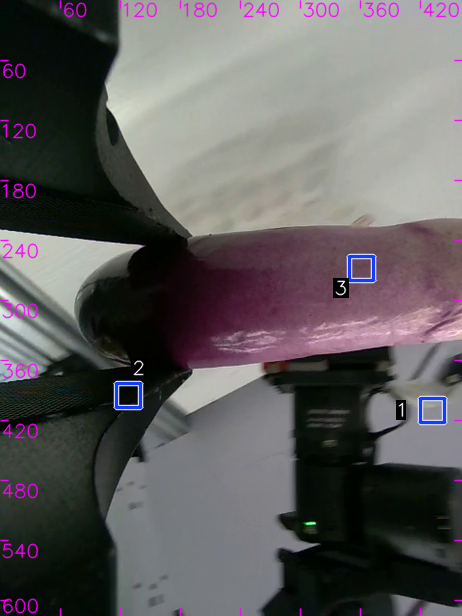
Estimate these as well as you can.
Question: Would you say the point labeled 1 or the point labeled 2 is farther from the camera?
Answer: The point labeled 1

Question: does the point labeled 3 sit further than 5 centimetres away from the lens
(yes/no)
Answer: Yes

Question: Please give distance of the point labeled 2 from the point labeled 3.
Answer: Approx. 7.1 centimetres

